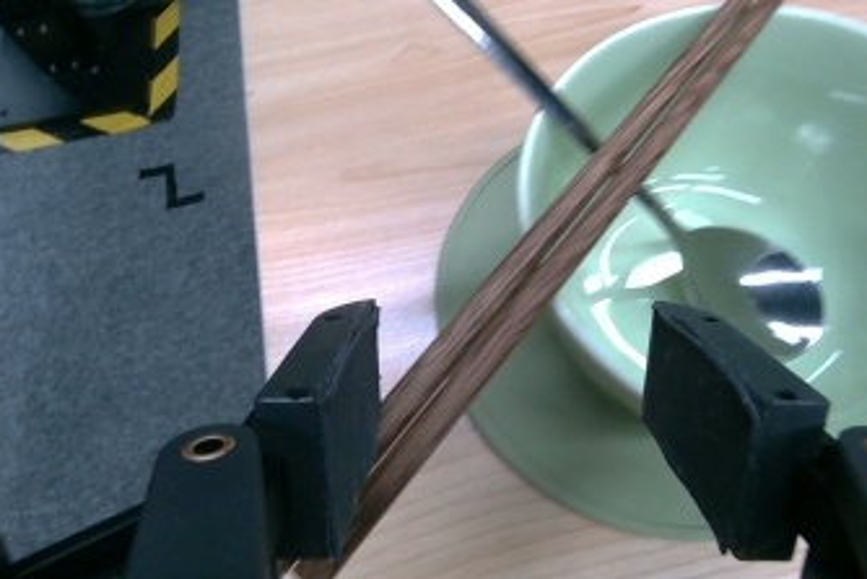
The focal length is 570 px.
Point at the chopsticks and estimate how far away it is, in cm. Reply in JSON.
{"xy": [559, 245], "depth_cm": 12.5}
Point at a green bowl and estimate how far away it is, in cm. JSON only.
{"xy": [818, 167], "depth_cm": 17.3}
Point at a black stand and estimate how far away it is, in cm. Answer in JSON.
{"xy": [92, 40], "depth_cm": 107.9}
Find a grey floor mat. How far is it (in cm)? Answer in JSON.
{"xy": [76, 338], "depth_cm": 89.5}
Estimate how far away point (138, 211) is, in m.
0.984
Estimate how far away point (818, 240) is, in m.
0.180
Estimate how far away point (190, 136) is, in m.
1.043
